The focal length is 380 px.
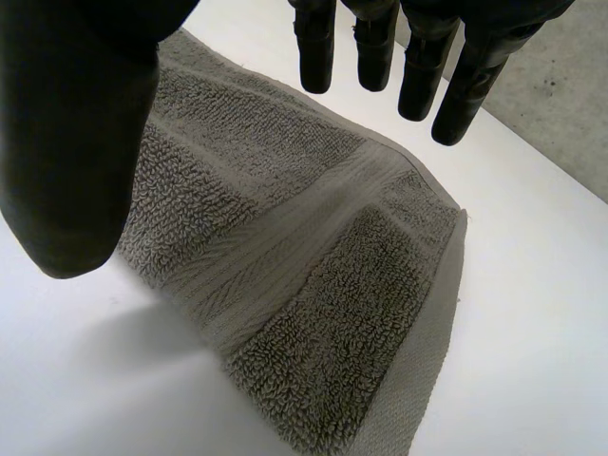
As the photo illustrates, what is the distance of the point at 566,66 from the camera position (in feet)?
1.64

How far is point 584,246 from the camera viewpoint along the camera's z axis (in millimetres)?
387

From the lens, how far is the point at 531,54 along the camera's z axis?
52.5cm

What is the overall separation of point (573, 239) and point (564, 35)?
0.30 metres

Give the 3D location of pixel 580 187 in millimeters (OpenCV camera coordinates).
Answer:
(381, -51, 503)

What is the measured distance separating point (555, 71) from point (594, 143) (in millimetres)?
112

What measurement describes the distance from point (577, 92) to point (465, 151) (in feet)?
0.67

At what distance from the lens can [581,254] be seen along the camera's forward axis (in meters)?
0.37

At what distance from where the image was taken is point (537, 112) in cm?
53.5

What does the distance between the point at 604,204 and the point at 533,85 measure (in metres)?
0.19

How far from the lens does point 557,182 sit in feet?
1.58

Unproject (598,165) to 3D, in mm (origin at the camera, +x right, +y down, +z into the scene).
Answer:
(400, -79, 498)

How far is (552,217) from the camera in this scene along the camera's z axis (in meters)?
0.41

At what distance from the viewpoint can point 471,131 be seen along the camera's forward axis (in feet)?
1.62

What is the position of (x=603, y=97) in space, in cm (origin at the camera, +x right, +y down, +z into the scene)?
(39.1, -16.5, 47.8)

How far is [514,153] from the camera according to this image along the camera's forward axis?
49.9 centimetres

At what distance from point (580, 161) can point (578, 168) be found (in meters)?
0.01
